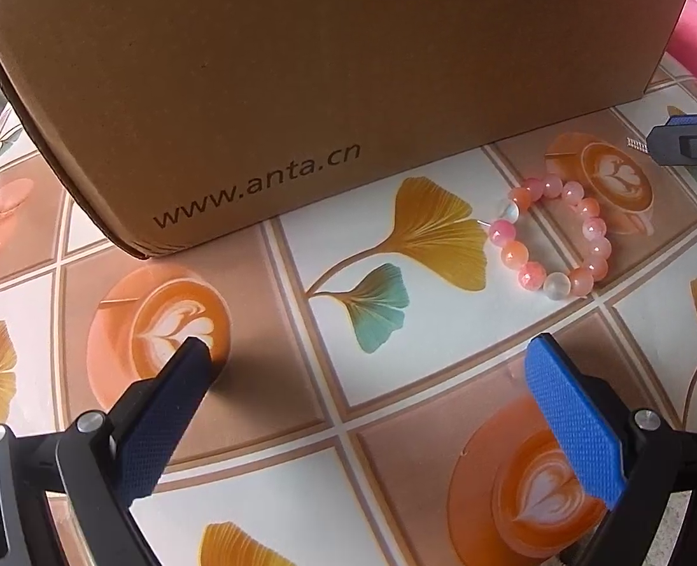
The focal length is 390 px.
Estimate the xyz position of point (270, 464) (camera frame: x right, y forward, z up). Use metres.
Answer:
(-0.023, 0.106, -0.054)

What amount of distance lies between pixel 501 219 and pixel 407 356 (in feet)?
0.205

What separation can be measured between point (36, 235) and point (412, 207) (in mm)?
182

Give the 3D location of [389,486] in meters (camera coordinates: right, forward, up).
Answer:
(0.011, 0.101, -0.059)

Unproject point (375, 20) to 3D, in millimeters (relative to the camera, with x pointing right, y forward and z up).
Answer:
(7, 88, 71)

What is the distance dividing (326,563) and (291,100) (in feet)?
0.440

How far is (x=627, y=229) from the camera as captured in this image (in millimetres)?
136

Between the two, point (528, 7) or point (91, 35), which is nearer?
point (91, 35)

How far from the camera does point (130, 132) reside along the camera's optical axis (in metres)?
0.089

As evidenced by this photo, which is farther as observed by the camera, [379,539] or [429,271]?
[429,271]

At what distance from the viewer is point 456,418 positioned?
109 millimetres

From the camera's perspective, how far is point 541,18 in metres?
0.104

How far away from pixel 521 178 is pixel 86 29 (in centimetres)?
16.3

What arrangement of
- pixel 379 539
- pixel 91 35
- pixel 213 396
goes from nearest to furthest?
1. pixel 91 35
2. pixel 379 539
3. pixel 213 396

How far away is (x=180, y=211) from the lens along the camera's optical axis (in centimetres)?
12.3

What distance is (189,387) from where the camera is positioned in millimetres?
102

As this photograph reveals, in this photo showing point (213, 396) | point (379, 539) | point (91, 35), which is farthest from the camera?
point (213, 396)

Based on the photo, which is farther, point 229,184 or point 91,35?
point 229,184

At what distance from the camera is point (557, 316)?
0.399ft

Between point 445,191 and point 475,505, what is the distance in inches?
4.52

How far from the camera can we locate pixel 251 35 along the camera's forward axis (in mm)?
80

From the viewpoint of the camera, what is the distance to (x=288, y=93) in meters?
0.101
